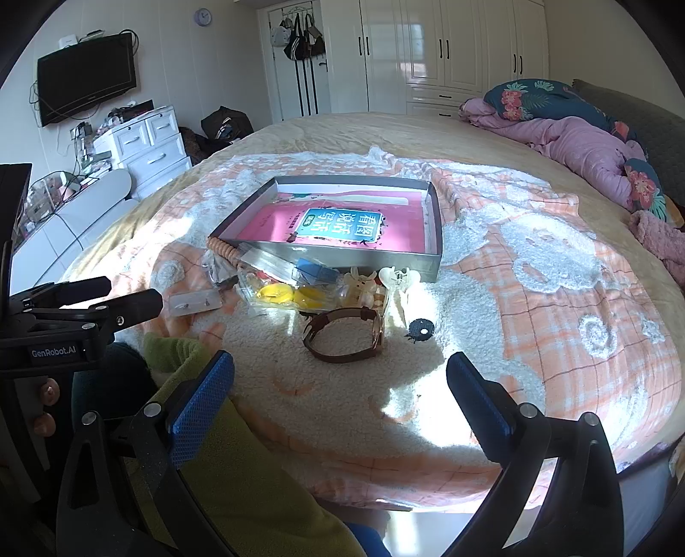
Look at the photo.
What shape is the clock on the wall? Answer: Round
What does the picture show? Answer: A gripper is held over a bed where a shallow box and a pile of small items lie on a checked blanket.
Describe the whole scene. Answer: This is a bedroom with a large bed, on which an open grey box with a pink sheet inside sits beside a brown strap and other small items. Black gripper jaws are in the foreground, with part of a person at the lower left. Behind the bed are white cupboards, a white chest of drawers and a wall-mounted TV, with rumpled bedding at the right.
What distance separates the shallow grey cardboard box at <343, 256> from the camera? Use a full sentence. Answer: As far as I can tell, the shallow grey cardboard box at <343, 256> is 29.3 centimetres from the camera.
